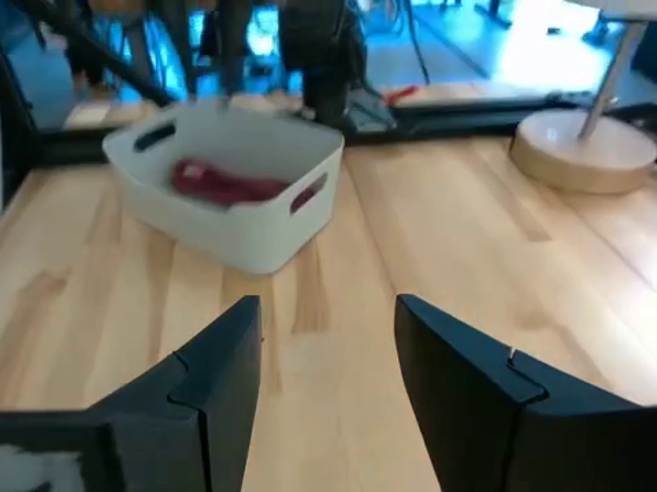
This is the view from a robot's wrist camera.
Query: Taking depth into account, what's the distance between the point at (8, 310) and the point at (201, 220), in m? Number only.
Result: 0.174
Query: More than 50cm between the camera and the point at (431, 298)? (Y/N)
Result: N
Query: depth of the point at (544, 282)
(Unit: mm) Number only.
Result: 386
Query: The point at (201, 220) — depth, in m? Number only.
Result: 0.355
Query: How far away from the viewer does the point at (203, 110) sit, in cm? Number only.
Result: 46.2
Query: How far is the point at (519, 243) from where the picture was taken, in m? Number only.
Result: 0.424
